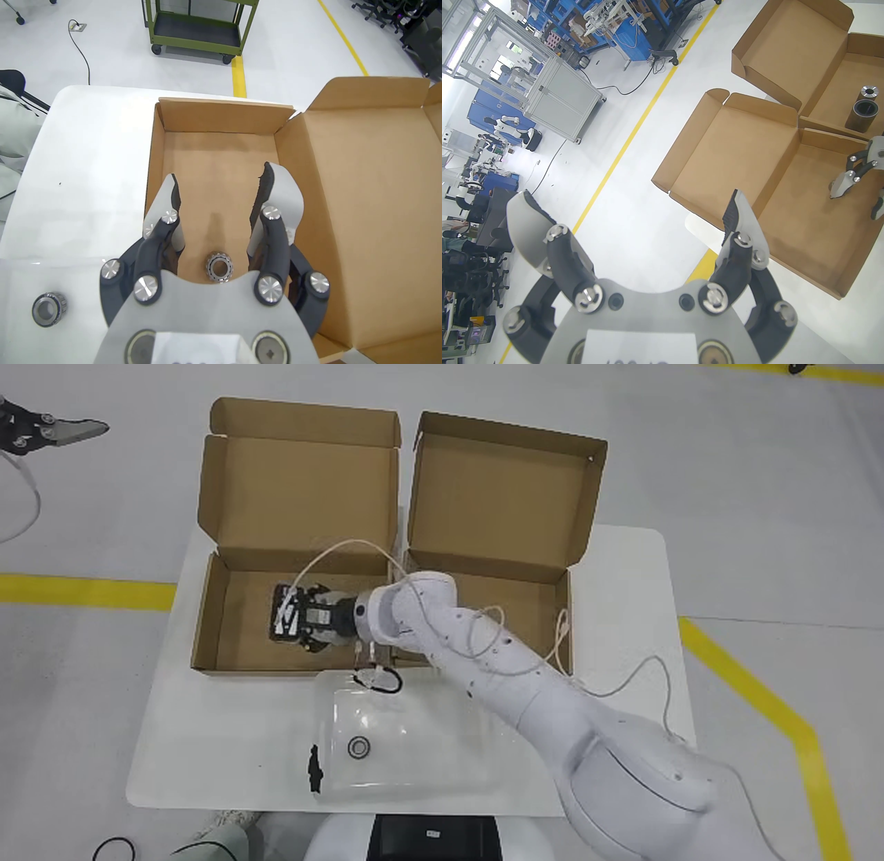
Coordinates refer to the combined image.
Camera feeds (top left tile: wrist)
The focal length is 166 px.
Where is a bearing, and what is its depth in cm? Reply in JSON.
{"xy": [219, 266], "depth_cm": 21.2}
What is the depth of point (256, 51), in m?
1.339
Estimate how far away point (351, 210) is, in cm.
19.3
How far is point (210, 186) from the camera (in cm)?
25.6
